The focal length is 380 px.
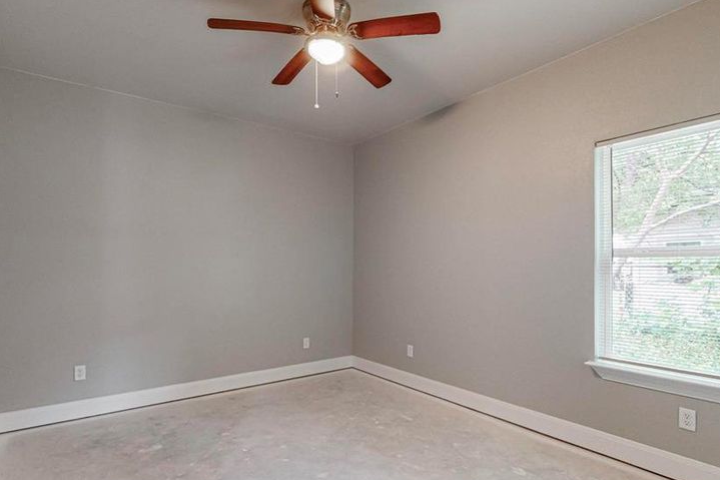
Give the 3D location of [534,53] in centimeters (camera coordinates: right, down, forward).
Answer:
(120, -129, 285)

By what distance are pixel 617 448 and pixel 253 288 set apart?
321cm

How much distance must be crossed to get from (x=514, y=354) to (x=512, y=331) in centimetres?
18

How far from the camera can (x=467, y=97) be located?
354 cm

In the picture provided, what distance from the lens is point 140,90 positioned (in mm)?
3215

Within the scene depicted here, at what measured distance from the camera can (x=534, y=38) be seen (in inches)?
105

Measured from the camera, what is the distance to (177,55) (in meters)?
2.70

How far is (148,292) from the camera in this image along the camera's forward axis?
10.8 feet

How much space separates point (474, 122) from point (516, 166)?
60cm

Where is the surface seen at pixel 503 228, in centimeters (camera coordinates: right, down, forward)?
(115, -8, 322)

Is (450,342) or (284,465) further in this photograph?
(450,342)

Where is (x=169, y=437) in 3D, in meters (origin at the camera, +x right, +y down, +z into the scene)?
(-1.37, 1.42, 2.58)

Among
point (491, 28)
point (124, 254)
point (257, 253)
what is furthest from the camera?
point (257, 253)

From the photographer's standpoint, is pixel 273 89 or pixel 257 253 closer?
pixel 273 89

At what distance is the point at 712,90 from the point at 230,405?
3934mm

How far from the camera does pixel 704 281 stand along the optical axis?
7.49 feet

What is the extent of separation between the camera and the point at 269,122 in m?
4.01

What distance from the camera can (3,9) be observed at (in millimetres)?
2169

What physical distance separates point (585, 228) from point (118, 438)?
357 centimetres

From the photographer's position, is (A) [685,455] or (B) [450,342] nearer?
(A) [685,455]

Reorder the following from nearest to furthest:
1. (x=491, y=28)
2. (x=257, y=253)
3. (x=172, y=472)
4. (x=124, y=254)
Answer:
(x=172, y=472), (x=491, y=28), (x=124, y=254), (x=257, y=253)

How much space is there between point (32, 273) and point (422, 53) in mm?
3320

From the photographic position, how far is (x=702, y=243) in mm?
2300
